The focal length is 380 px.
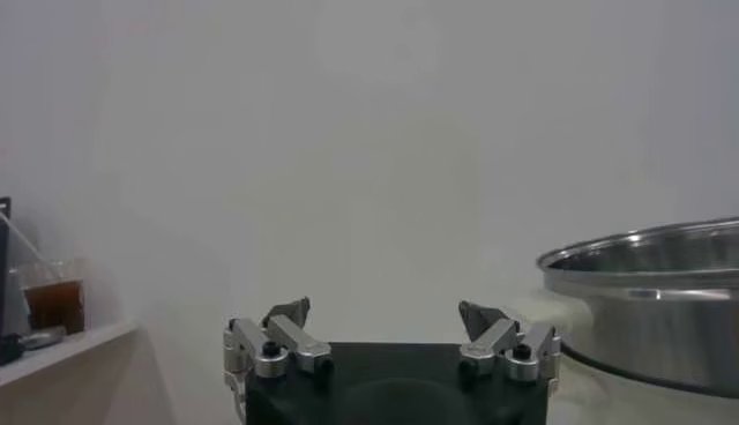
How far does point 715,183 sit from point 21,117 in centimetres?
120.3

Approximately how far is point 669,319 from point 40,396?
0.910 metres

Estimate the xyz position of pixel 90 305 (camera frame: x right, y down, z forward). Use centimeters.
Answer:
(-48.9, 15.2, 66.2)

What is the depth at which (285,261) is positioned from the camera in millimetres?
649

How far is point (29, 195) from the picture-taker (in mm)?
652

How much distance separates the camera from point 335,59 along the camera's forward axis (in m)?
0.628

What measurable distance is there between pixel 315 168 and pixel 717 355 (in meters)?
0.535

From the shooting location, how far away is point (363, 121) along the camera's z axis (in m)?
0.633

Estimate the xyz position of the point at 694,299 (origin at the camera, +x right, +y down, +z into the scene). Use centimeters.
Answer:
(19.8, 4.9, 23.0)

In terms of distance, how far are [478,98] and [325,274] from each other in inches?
15.35

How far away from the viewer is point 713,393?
22.9cm

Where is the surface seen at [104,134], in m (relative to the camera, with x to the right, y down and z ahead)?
(-0.452, -0.143, 0.644)

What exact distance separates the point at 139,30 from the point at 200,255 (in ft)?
1.282

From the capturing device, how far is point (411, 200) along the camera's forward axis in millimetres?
639

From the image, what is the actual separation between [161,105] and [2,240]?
1.172ft

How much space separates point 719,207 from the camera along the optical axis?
0.667 metres

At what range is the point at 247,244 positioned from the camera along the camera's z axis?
0.649 meters

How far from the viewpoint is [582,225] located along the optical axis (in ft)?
2.139
